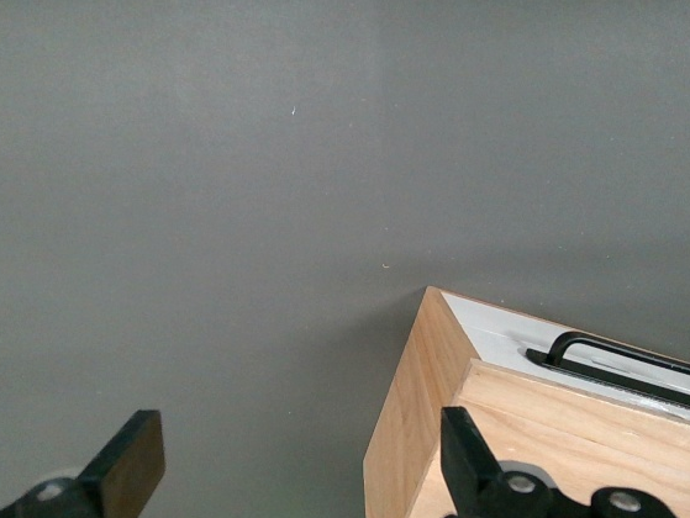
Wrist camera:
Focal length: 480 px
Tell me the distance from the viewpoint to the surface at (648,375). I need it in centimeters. 45.2 cm.
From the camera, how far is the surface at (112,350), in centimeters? 59.7 cm.
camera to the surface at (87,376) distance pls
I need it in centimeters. 60.6 cm.
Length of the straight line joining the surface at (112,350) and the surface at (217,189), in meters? 0.252 m.
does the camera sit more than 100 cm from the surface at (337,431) Nope.
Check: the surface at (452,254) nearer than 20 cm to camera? Nope.
